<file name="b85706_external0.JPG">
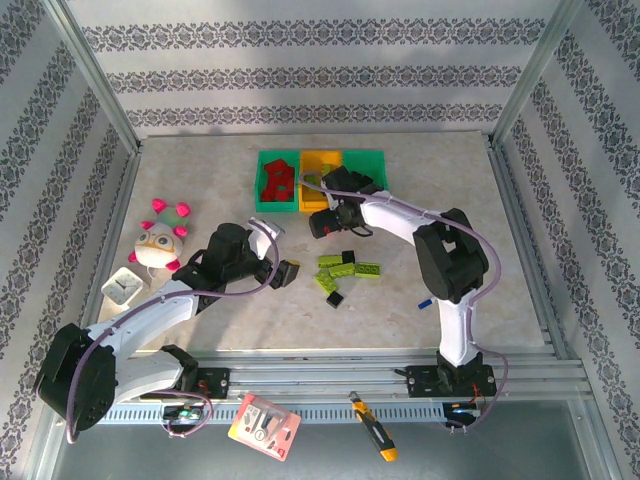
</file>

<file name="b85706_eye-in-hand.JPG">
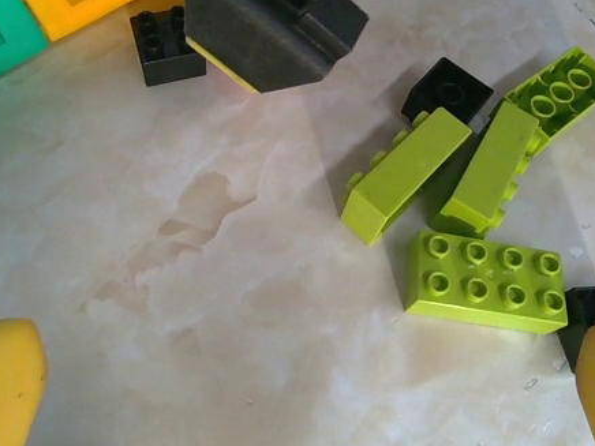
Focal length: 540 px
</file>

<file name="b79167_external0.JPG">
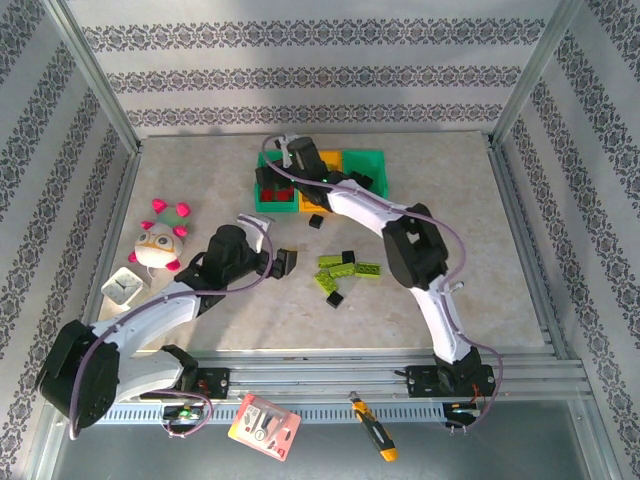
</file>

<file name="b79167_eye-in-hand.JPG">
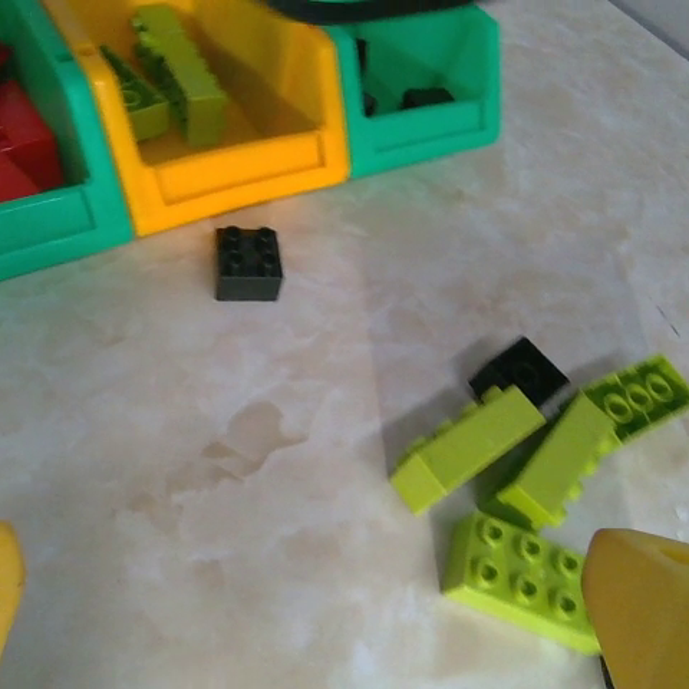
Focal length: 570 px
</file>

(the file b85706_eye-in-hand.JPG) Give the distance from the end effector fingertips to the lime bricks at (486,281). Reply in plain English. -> The fingertips are 0.149 metres from the lime bricks at (486,281).
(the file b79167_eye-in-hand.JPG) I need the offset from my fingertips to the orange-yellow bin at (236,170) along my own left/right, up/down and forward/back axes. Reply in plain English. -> Approximately 0.032 metres to the left, 0.030 metres up and 0.213 metres forward.
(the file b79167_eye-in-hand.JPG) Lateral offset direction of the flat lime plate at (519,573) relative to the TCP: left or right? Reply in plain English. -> Hmm, right.
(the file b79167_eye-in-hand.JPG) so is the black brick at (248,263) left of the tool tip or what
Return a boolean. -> true
